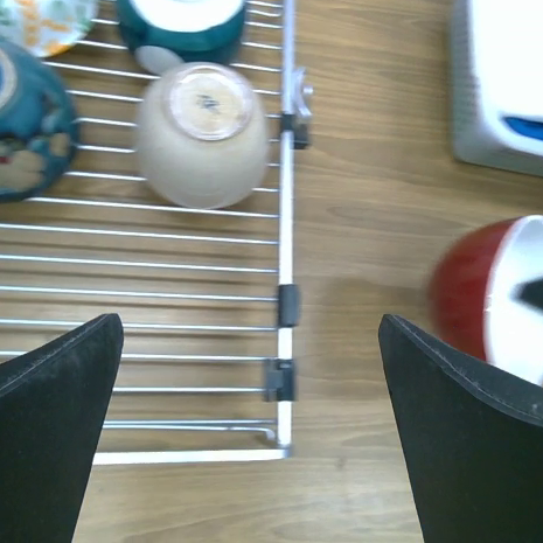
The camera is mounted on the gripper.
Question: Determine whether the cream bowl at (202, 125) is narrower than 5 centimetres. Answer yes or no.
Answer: no

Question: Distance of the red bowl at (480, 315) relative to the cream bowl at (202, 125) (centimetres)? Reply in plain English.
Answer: As the crow flies, the cream bowl at (202, 125) to the red bowl at (480, 315) is 22.0 centimetres.

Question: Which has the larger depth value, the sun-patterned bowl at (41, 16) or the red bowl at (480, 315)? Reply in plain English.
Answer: Between the sun-patterned bowl at (41, 16) and the red bowl at (480, 315), the greater distance from the camera belongs to the sun-patterned bowl.

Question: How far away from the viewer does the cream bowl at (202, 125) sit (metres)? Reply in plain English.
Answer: The z-distance from the camera to the cream bowl at (202, 125) is 0.323 metres.

